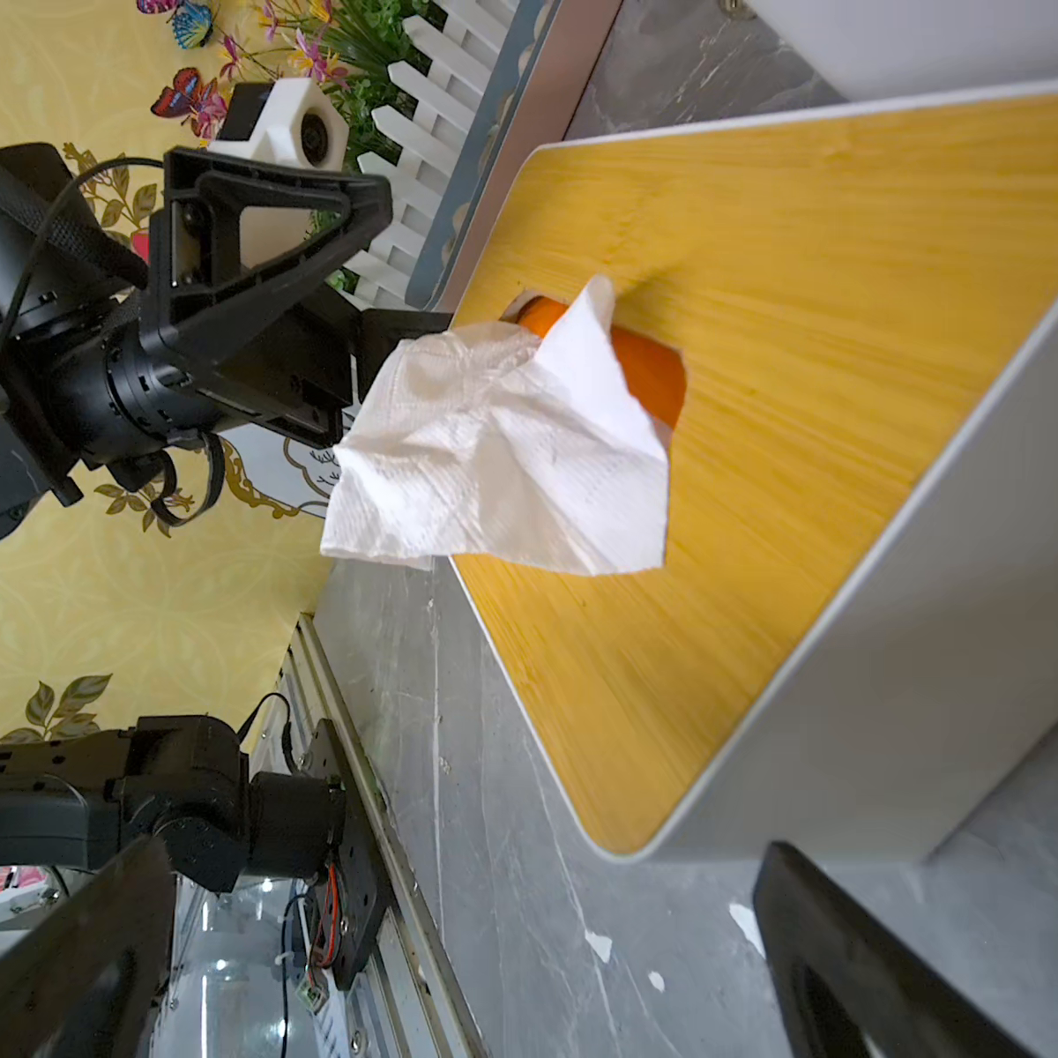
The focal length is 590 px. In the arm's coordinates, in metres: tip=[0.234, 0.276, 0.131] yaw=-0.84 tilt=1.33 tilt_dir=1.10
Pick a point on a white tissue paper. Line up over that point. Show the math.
White tissue paper: pixel (500, 453)
Going straight down, the gripper lands at: (595, 892)
Offset right in the picture ~ 0.018 m (as if seen from straight overhead; perspective puts the point's pixel left of the landing spot)
Offset up in the picture ~ 0.073 m
Picture right, in the arm's axes = (cos(yaw), sin(yaw)) = (cos(-0.84), sin(-0.84)) = (0.667, -0.745)
Picture up, in the arm's axes = (-sin(yaw), cos(yaw)) = (0.745, 0.667)
Move = offset right * picture right + offset up * picture up = 0.018 * (0.667, -0.745) + 0.073 * (0.745, 0.667) = (0.066, 0.035) m
New position = tip + move = (0.234, 0.276) + (0.066, 0.035) = (0.300, 0.311) m
Distance to move = sqrt(0.066**2 + 0.035**2) = 0.075 m
Lined up before the move (within 0.02 m)? 0.075 >= 0.02, so no
